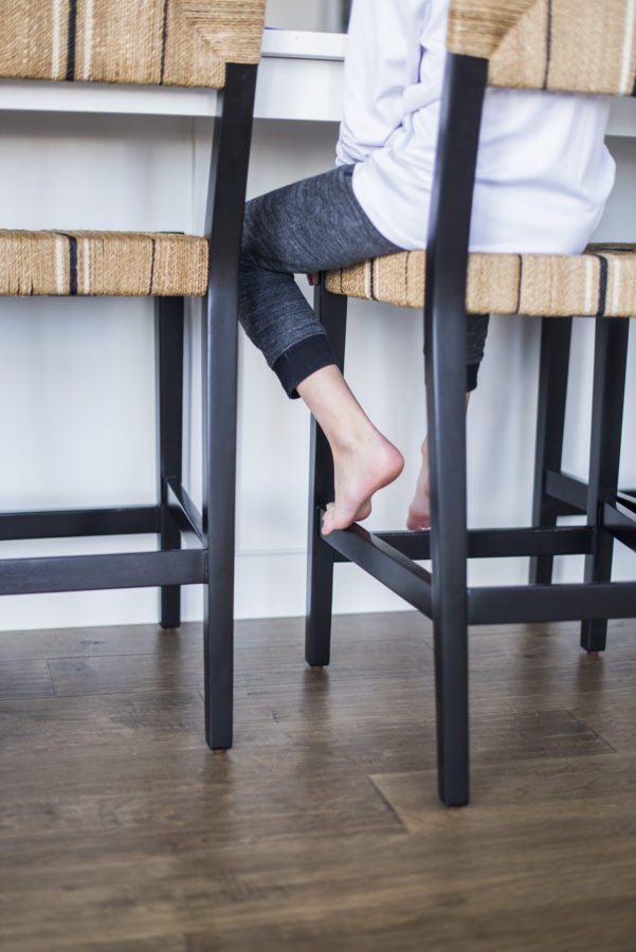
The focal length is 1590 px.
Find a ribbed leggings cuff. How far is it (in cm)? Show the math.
Pixel: (303, 362)
Endpoints: (280, 381), (327, 341)
Span in the image = sqrt((327 - 280)^2 + (381 - 341)^2) = 62 px
Real span ≈ 7.0 cm
Distance from the camera = focal length * real span / span in the image = 1590 * 7.0 / 62 = 179.5 cm
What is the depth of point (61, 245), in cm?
162.8
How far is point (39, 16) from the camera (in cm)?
155.7
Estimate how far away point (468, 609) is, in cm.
162.6
